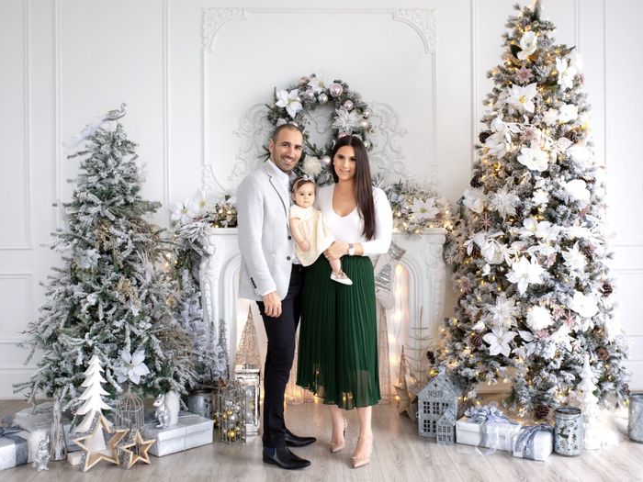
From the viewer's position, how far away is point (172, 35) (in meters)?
4.73

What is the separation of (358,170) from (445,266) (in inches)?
58.8

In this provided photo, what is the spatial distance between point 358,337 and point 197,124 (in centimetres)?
232

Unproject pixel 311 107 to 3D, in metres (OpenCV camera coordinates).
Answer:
(-0.07, -0.99, 4.68)

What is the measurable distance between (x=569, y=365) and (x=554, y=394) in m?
0.20

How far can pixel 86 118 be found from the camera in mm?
4711

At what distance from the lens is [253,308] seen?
4698 mm

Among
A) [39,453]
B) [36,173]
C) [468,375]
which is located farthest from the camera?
[36,173]

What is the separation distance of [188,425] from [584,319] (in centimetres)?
242

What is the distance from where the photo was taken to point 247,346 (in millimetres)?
4206

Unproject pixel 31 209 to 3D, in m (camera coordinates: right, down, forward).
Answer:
(-2.18, -0.23, 4.70)

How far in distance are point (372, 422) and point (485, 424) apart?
0.77 m

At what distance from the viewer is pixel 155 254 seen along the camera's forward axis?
375 centimetres

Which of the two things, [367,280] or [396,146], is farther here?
[396,146]

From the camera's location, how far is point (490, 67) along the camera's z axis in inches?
189

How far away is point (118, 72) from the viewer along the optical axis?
15.5 ft

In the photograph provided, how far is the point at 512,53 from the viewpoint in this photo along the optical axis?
403 centimetres

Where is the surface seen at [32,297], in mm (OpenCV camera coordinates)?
(-2171, 428, 4702)

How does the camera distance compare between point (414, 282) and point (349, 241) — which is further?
point (414, 282)

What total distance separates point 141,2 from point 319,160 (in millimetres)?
1812

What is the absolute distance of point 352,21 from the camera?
15.6ft

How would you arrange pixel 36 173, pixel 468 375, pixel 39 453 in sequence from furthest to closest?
pixel 36 173
pixel 468 375
pixel 39 453
